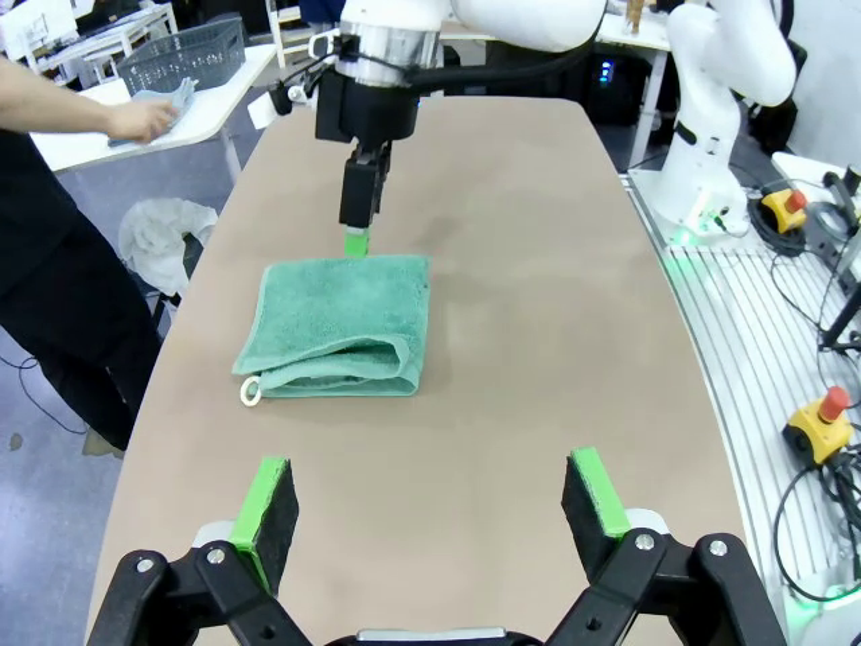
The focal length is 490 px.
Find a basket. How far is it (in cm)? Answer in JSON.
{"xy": [207, 54], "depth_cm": 94.5}
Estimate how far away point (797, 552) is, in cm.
44.5
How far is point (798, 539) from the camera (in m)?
0.456
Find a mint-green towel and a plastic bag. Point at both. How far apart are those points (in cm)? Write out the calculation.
Mint-green towel: at (339, 330), depth ≈ 51.2 cm
Plastic bag: at (154, 228), depth ≈ 128.2 cm
Difference across the image ≈ 78.9 cm
Depth difference = 128.2 - 51.2 = 77.0 cm
Distance = √(difference across the image² + depth difference²) = √(78.9² + 77.0²) = 110.2 cm
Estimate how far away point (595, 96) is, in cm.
217.6
